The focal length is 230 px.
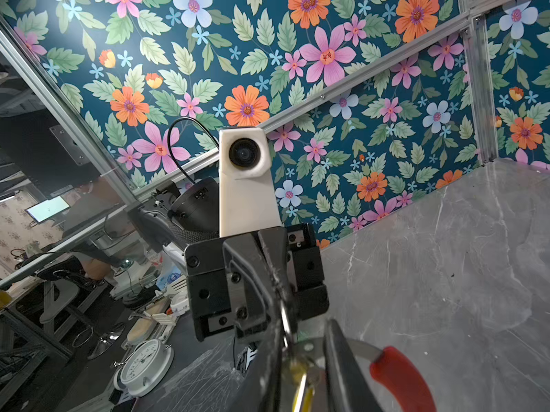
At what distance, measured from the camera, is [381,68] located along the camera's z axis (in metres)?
0.58

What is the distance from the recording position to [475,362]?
0.32 meters

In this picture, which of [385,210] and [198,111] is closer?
[198,111]

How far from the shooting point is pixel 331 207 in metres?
0.76

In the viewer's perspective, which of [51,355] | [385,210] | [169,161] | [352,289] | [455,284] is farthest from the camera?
[51,355]

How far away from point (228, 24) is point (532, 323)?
0.81m

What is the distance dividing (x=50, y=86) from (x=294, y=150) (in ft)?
1.95

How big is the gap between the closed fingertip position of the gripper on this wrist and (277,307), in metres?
0.01

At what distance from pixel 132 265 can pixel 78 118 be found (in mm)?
785

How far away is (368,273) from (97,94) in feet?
2.59

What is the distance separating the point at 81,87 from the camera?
61.6cm

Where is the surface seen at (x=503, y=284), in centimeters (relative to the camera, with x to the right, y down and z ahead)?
(40.7, 13.3, 37.1)

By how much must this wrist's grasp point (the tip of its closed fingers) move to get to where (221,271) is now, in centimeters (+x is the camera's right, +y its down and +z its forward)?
(-4.7, -0.4, 7.8)

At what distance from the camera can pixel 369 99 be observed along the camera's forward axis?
63.3 cm

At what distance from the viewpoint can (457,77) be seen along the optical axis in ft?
1.99

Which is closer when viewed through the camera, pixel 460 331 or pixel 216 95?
pixel 460 331

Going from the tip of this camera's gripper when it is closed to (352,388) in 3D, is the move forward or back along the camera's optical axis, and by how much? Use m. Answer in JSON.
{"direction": "back", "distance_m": 0.034}

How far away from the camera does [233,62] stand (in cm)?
59.8

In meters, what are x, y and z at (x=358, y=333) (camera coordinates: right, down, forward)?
(0.170, 0.239, 0.453)

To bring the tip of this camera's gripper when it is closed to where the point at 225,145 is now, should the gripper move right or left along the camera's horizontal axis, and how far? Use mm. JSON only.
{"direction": "left", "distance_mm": 43}

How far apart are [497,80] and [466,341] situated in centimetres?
64.6

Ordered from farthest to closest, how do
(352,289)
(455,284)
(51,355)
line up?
(51,355), (352,289), (455,284)

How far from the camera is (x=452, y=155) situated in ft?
2.27

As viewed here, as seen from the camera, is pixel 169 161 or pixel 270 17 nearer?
pixel 270 17

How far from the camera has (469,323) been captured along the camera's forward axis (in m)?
0.36

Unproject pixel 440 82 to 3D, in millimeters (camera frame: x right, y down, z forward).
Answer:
(484, -339, 614)

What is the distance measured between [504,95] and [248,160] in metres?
0.79
